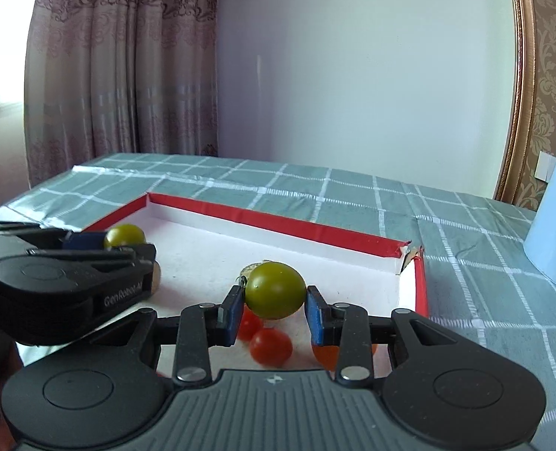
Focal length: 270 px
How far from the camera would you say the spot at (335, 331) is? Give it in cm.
9 centimetres
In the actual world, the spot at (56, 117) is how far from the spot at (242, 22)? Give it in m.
0.85 metres
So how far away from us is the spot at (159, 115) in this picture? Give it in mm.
945 millimetres
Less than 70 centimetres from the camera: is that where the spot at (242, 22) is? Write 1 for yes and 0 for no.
0
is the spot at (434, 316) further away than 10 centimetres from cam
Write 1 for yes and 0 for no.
1
